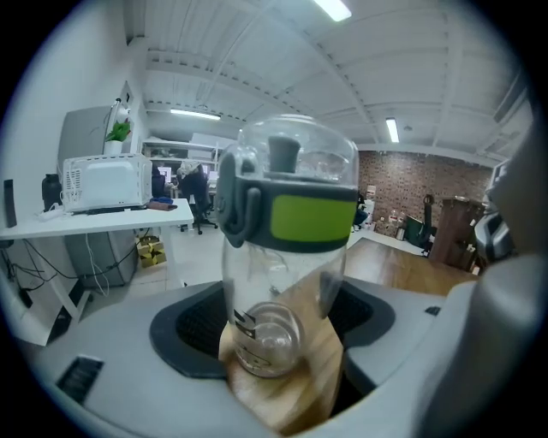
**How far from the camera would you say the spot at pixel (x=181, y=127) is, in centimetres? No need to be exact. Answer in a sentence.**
Along the camera's viewing axis, the spot at pixel (x=181, y=127) is 284cm out.

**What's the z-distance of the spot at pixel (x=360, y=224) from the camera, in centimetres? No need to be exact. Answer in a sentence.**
Measured from the camera, the spot at pixel (x=360, y=224) is 335cm away.

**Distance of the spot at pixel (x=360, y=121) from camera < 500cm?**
yes

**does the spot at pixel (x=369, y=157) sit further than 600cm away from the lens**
no

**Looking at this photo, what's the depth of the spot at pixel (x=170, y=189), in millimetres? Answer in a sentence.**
The spot at pixel (x=170, y=189) appears at a camera distance of 2126mm.

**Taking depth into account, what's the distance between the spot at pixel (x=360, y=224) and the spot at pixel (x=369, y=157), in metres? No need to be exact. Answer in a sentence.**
The estimated distance from the spot at pixel (x=369, y=157) to the spot at pixel (x=360, y=224) is 2.18m.

